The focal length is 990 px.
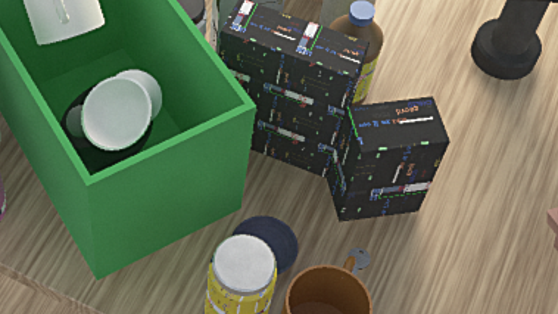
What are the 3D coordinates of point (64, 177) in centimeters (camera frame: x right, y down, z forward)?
(-23.3, 2.3, 106.5)

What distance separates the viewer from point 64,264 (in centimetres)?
116.5

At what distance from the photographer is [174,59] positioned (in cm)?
118.2

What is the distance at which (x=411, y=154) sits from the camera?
44.52 inches

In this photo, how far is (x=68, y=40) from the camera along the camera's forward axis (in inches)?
49.63

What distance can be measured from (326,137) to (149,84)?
0.225m

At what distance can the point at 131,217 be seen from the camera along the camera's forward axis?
1083mm

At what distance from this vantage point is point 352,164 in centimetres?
114.5

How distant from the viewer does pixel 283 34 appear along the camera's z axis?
1.115 metres

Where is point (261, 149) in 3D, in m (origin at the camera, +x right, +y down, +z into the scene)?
(-0.023, -0.009, 1.271)

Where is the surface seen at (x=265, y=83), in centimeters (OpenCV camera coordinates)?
(-1.5, -8.5, 115.7)

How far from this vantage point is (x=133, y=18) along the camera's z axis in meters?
1.250

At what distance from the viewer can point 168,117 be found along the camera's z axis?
4.234 ft
